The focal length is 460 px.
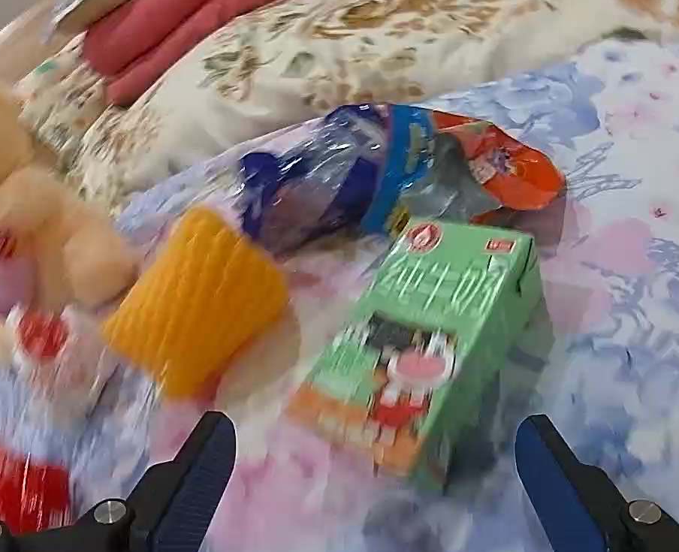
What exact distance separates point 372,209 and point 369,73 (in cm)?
23.2

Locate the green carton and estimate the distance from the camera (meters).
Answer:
(427, 336), 0.131 meters

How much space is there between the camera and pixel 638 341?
12.6 cm

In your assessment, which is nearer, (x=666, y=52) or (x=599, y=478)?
(x=599, y=478)

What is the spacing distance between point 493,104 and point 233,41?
46.9 centimetres

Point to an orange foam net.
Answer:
(194, 298)

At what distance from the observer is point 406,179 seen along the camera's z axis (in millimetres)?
197

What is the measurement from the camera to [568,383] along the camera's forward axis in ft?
0.427

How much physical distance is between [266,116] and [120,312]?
1.077ft

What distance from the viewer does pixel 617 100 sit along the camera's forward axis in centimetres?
20.7

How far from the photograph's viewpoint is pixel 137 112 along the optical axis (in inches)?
27.39

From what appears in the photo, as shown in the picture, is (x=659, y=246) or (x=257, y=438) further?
(x=257, y=438)

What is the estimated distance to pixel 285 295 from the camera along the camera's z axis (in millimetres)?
208

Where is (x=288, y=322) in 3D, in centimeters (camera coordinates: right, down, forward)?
(-2.4, 2.1, 21.1)

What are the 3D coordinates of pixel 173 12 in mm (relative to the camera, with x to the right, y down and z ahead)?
(-301, -468, 689)

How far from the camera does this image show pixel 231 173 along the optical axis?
358 millimetres

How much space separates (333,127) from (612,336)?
0.495 feet

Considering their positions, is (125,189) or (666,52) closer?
(666,52)

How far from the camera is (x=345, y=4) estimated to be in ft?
1.520
